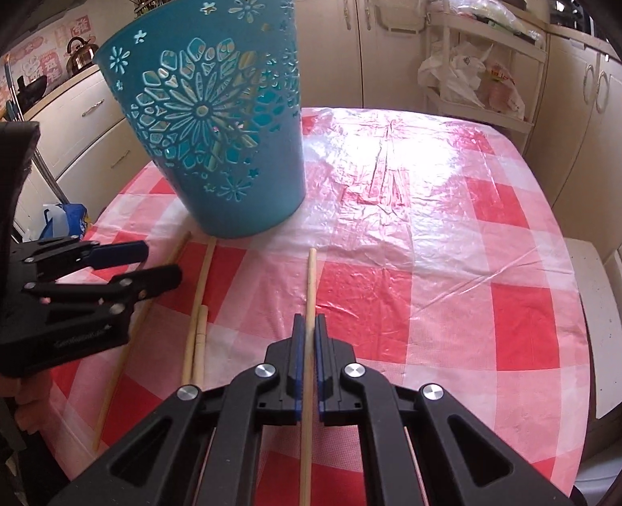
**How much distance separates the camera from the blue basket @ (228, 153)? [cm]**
12.2 centimetres.

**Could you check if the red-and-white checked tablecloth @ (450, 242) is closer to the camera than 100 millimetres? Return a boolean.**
False

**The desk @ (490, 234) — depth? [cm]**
14.9 centimetres.

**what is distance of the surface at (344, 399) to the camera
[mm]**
70 millimetres.

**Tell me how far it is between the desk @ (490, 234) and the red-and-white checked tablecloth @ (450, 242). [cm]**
3.9 centimetres.

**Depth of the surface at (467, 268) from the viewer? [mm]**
136 millimetres.

